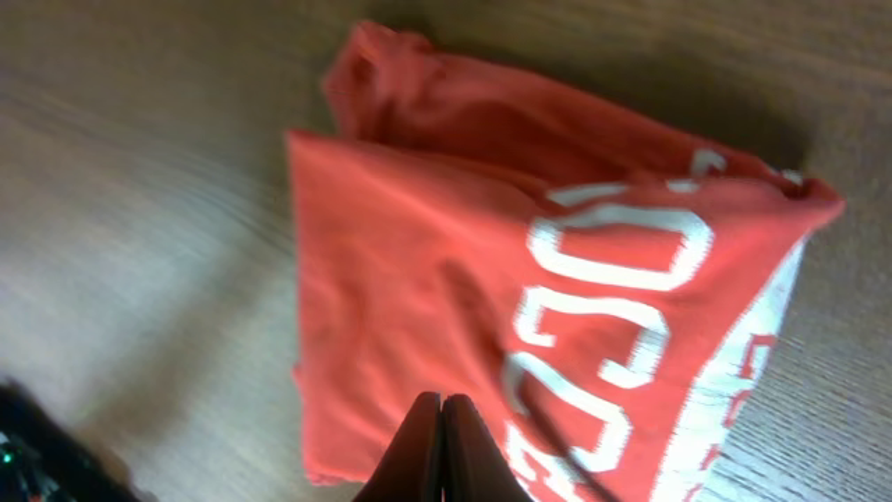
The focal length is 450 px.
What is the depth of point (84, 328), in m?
0.40
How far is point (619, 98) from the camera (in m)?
0.19
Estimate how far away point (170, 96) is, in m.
0.30
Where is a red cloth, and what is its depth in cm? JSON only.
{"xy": [549, 246], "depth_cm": 15.9}
